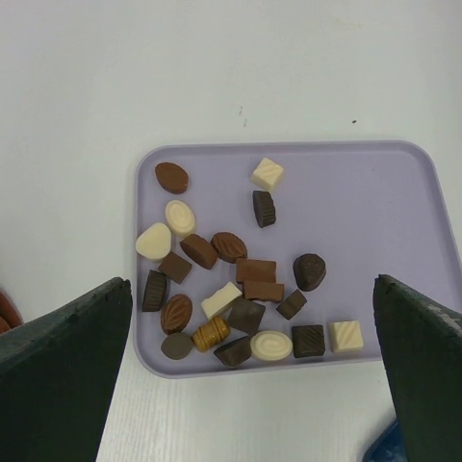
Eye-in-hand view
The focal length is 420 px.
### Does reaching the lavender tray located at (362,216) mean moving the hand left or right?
right

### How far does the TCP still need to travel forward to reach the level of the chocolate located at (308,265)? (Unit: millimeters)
136

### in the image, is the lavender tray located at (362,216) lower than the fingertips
no

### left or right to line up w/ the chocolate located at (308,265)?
right

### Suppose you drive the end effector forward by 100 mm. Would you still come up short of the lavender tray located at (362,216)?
yes

